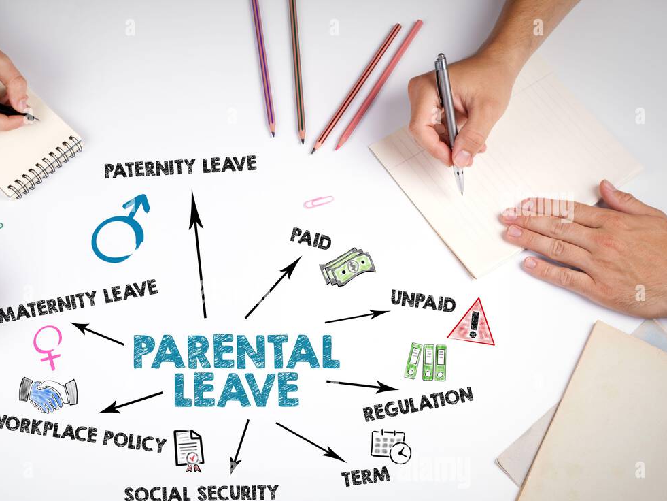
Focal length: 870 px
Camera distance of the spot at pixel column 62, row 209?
Roughly 92.9 cm
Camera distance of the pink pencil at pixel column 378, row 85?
Roughly 96.2 cm
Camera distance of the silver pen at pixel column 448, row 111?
Roughly 87.9 cm
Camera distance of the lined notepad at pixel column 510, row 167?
Roughly 94.2 cm
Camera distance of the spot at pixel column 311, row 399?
Roughly 89.5 cm
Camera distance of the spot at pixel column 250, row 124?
Roughly 95.5 cm
